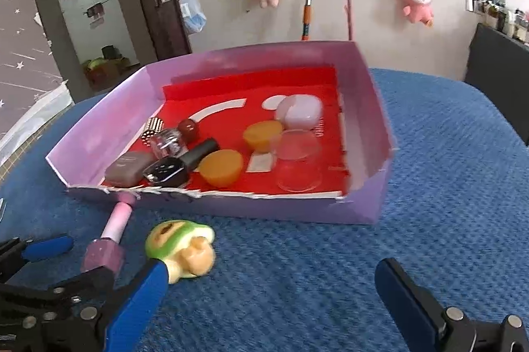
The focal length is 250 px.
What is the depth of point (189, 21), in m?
0.796
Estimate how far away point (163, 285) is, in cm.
9.9
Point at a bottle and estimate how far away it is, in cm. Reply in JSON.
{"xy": [106, 252], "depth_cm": 15.5}
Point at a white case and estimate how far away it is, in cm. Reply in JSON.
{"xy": [297, 111], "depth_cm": 23.5}
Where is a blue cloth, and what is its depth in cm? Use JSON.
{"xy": [325, 293], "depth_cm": 13.9}
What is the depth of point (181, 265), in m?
0.138
